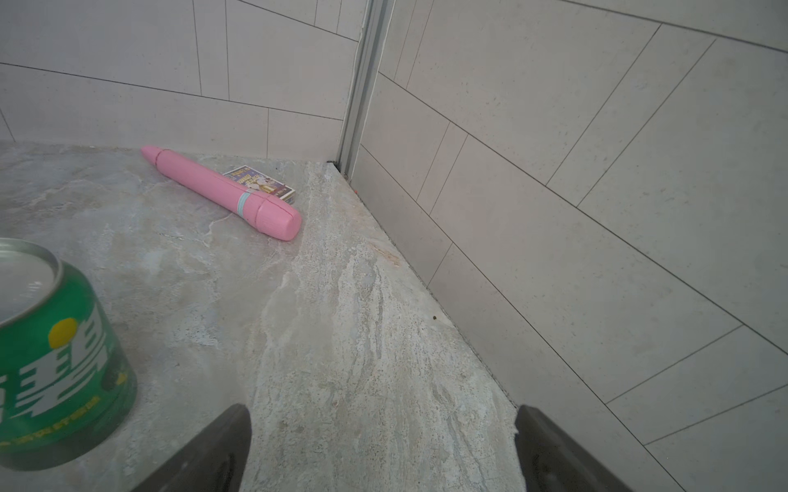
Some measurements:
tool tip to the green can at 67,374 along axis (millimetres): 30
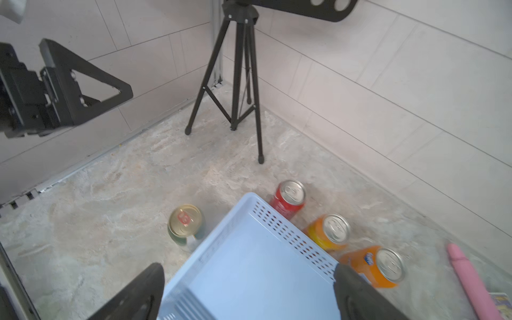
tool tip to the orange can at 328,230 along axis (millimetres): 188
